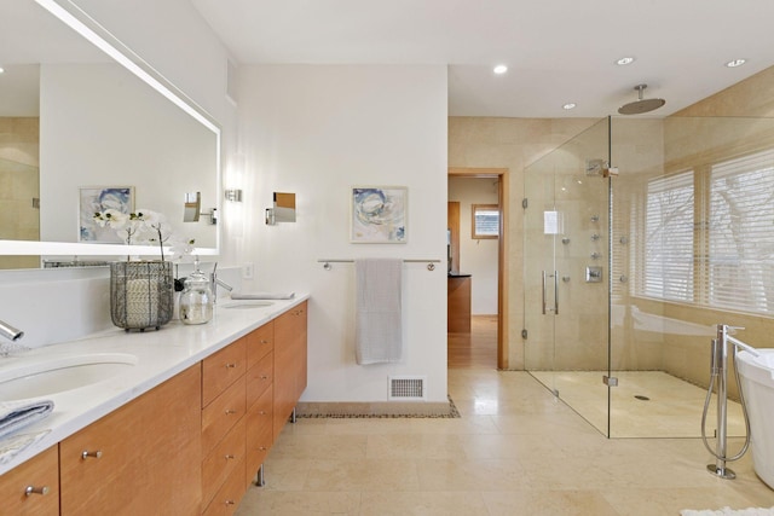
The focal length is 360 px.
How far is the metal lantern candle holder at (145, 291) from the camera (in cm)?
133.6
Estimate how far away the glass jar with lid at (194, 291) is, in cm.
146.9
